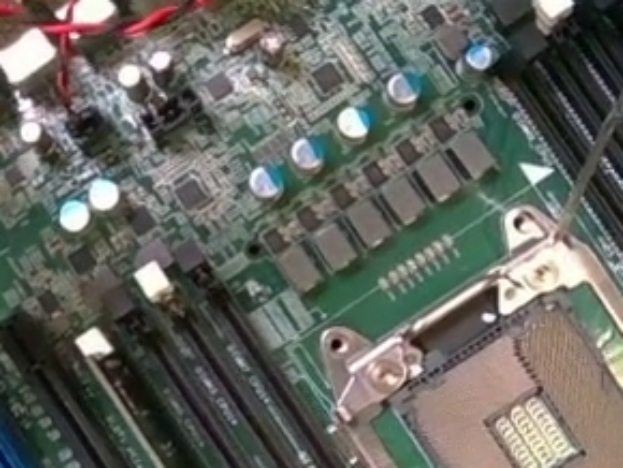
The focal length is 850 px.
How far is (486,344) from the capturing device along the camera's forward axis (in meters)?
0.220

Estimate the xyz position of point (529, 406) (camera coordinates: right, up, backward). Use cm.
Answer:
(5.6, -4.5, -22.2)

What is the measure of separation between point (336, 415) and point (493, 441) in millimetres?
41

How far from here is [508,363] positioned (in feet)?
0.725

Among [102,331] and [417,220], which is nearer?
[102,331]

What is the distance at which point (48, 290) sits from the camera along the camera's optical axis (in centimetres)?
21.8

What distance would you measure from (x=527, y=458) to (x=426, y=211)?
0.225 feet

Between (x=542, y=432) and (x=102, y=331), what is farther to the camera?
(x=542, y=432)

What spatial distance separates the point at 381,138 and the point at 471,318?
0.052 meters

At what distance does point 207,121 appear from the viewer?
225 millimetres

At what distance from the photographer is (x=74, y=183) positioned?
22.2 centimetres

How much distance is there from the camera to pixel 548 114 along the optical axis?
0.225 metres

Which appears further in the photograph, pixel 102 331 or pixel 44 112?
pixel 44 112

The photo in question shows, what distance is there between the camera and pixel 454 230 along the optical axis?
22.5 cm

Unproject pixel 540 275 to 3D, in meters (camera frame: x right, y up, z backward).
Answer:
(0.057, -0.011, -0.221)

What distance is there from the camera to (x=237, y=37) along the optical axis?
225mm

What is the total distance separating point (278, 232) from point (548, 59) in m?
0.080

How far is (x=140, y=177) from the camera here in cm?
22.3

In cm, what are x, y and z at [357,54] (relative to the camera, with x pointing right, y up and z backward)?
(1.1, 4.6, -22.9)

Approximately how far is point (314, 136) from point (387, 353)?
0.194 feet

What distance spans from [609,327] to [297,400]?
0.081 m
